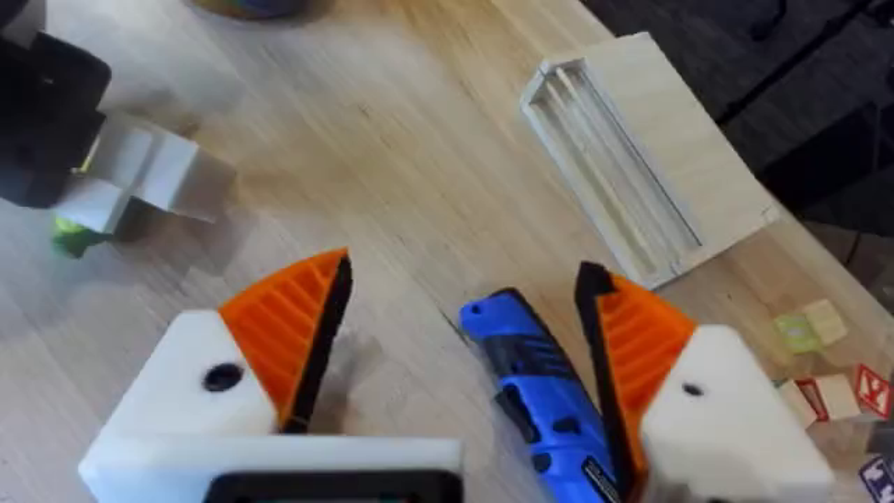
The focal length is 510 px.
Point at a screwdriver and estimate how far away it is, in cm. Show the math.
Pixel: (544, 398)
Edge pixels: (511, 421), (580, 381)
Size in the image = √((580 - 511)² + (421 - 381)²) = 80 px
Actual size ≈ 4.7 cm
Depth = focal length × actual size / size in the image = 510 × 4.7 / 80 = 30.0 cm
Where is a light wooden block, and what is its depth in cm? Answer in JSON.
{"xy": [646, 154], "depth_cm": 37.3}
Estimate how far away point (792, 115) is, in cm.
194.4
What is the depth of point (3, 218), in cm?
29.0
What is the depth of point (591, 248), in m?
0.388
